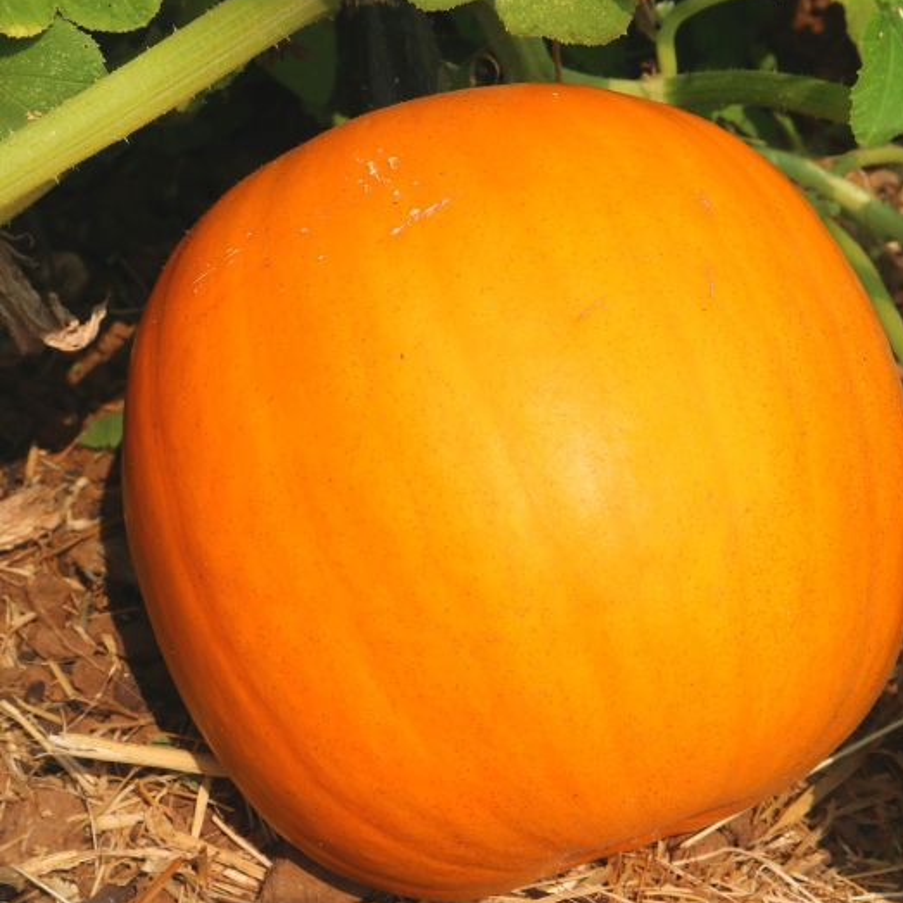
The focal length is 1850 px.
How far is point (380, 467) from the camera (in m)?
0.586
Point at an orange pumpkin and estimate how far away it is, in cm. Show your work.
Location: (517, 486)
Opposite edges: (413, 893), (613, 99)
Size in pixels = sqrt((613 - 413)^2 + (893 - 99)^2) = 819 px
Physical size ≈ 26.7 cm
Depth = focal length * physical size / size in pixels = 1850 * 26.7 / 819 = 60.3 cm
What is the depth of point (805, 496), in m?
0.611
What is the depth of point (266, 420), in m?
0.597
